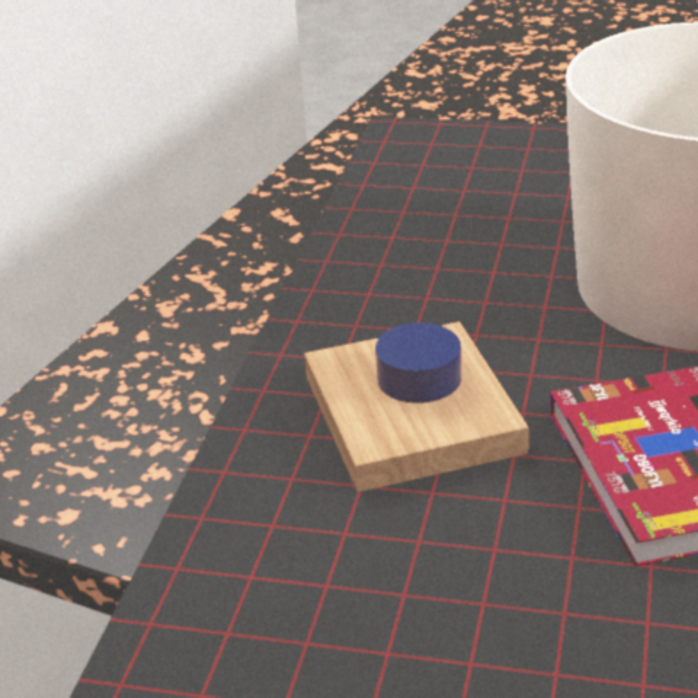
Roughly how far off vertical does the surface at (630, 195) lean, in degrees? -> 4
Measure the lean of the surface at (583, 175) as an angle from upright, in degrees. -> 5
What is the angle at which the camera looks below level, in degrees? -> 34
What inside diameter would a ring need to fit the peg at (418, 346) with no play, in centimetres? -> 4.5
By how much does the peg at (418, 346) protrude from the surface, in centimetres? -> 2.0
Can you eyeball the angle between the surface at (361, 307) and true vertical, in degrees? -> 90
